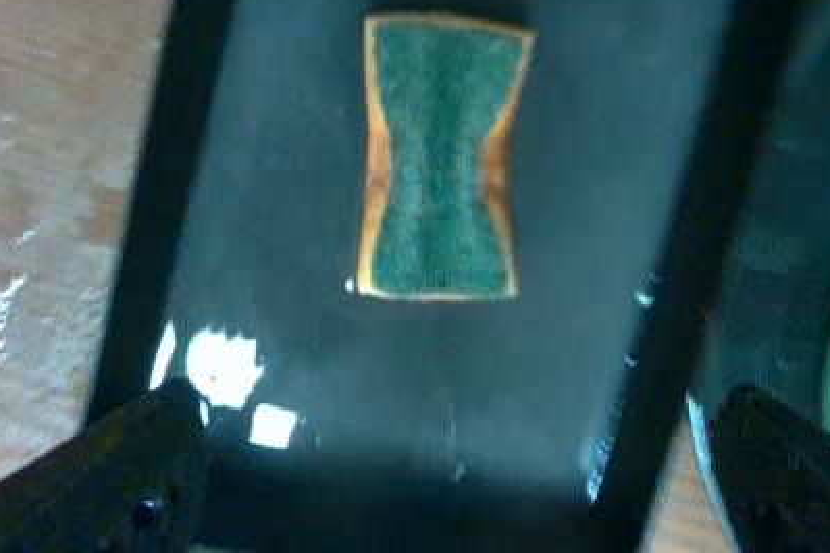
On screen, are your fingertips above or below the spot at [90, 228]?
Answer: below
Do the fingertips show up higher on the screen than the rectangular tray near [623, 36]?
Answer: no
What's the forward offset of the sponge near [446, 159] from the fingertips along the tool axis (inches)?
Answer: 5.1 in
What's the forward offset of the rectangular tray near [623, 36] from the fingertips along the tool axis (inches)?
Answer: 6.8 in
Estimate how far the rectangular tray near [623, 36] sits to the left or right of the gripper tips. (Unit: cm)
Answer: right: 5.9 cm
